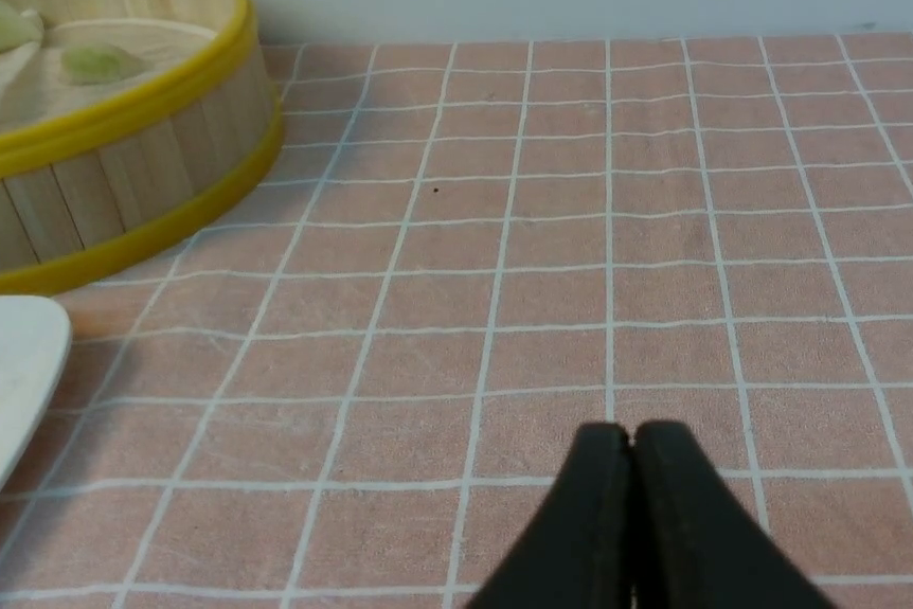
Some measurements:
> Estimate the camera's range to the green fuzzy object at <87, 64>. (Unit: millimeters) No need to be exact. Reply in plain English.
The distance between the lens and the green fuzzy object at <87, 64> is 525 millimeters.
